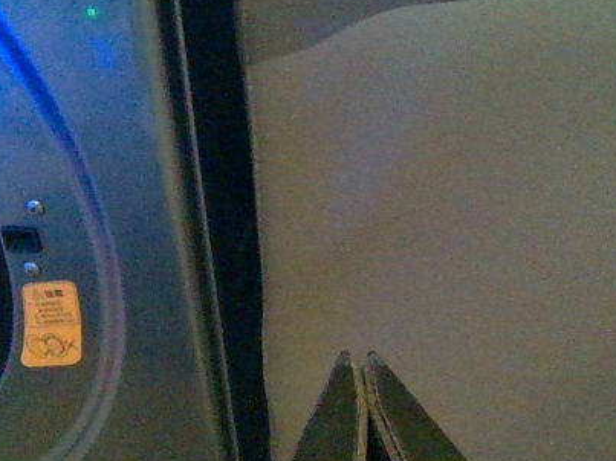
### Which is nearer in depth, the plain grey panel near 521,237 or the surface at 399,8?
the surface at 399,8

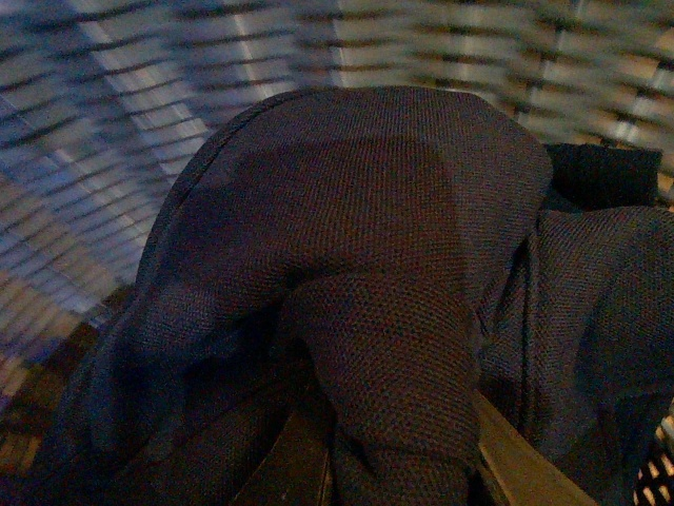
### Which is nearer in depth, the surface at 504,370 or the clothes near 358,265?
the clothes near 358,265

